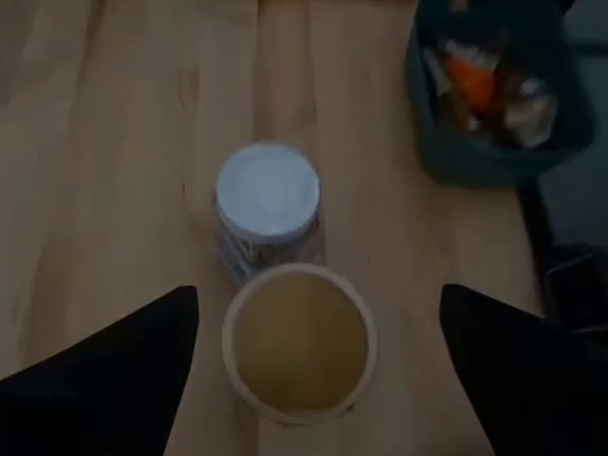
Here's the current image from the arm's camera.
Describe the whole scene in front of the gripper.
In dim light, a round container with a tan top and a jar with a pale lid sit close together on a light wooden surface. A dark teal bin holding assorted items, including something orange, is at the upper right. Two dark gripper fingers reach in from the lower corners.

Tell me how far into the scene the counter @ x=22, y=191 sits, measured from the camera.
276mm.

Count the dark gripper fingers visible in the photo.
Two

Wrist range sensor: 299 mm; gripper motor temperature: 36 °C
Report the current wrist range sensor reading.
299 mm

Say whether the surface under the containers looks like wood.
Yes, it does.

